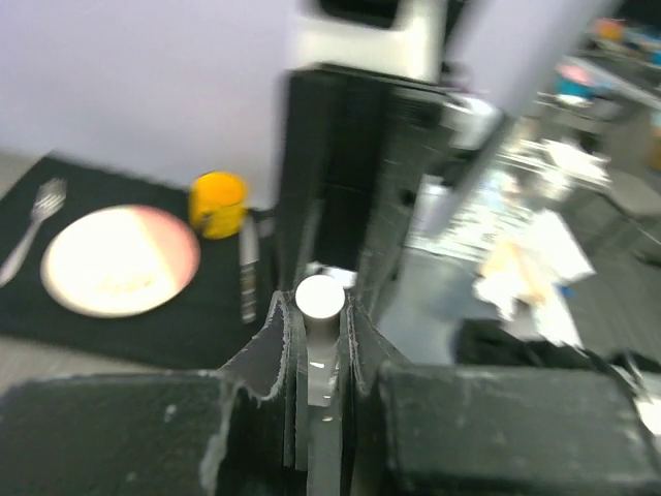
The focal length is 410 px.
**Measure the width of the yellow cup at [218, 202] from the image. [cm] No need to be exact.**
9 cm.

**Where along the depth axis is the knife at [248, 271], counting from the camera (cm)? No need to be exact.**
68 cm.

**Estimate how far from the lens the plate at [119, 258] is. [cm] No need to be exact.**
63 cm.

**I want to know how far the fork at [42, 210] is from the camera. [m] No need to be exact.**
0.65 m.

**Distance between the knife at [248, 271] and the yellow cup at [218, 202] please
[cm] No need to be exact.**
12 cm.

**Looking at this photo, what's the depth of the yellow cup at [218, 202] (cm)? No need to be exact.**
66 cm.

